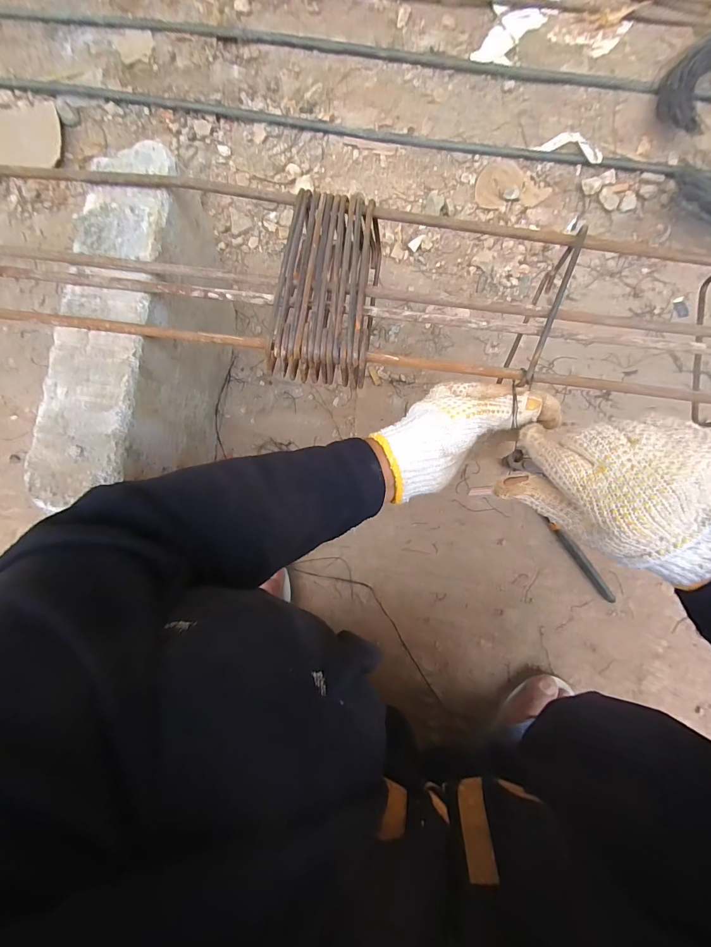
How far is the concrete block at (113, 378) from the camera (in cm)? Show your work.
Endpoints: (149, 140), (71, 503)
Actual size: about 40.8 cm
Apparent size = sqrt((149 - 71)^2 + (503 - 140)^2) = 371 px
Focal length: about 380 px
Distance = focal length * actual size / apparent size = 380 * 40.8 / 371 = 41.8 cm
